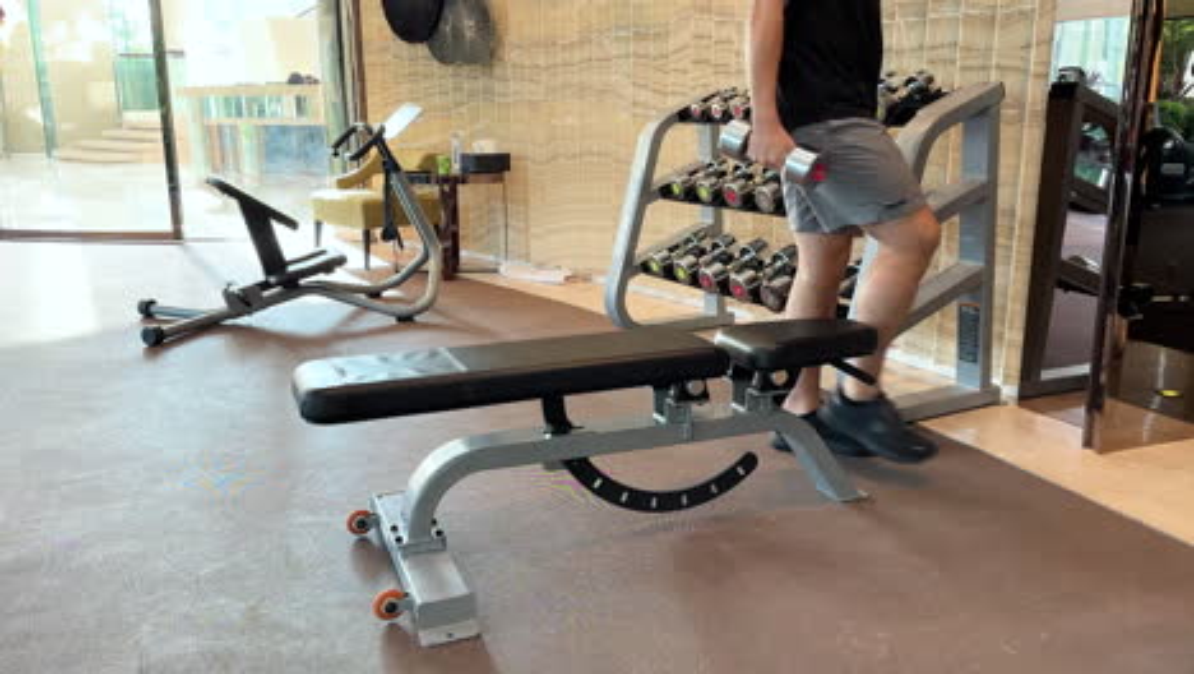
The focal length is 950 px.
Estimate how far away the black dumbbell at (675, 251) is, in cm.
351.6
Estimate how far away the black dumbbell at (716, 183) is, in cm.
322.4
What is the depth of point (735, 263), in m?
3.263
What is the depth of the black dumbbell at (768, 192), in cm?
290.6
